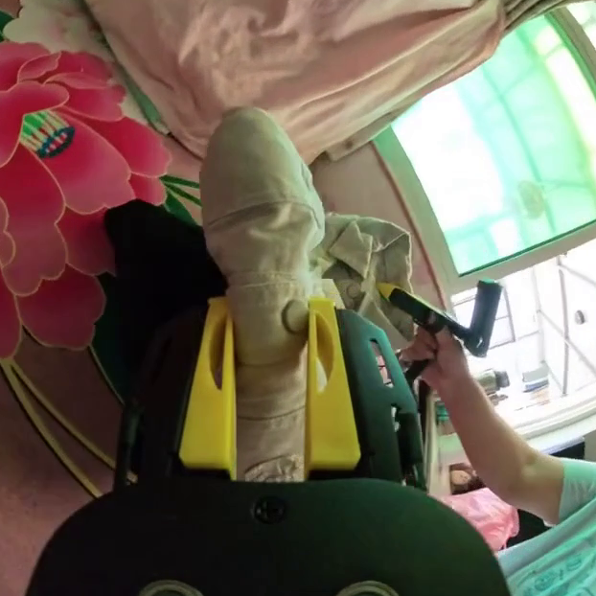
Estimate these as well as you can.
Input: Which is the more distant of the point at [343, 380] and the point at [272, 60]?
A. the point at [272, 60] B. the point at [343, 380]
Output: A
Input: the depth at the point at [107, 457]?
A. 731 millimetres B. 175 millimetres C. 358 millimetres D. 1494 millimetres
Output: B
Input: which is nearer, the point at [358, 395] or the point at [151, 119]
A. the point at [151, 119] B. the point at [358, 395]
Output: B
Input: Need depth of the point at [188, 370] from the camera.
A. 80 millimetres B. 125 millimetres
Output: A
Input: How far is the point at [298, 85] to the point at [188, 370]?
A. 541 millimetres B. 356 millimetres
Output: A
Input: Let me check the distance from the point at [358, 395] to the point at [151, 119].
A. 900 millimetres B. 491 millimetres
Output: B
